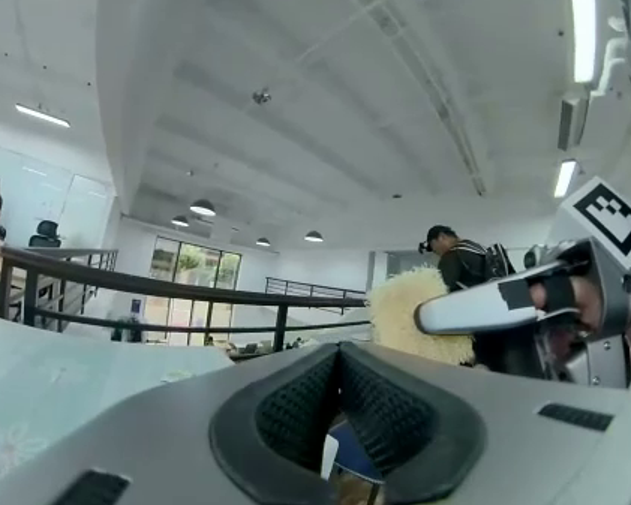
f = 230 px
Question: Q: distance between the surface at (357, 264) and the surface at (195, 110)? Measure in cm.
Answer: 496.1 cm

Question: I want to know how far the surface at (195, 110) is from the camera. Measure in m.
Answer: 3.146 m

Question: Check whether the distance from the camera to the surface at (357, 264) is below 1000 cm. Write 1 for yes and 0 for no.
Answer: 1

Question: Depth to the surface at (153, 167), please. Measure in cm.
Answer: 469.7 cm

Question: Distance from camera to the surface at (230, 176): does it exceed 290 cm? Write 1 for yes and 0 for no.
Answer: 1

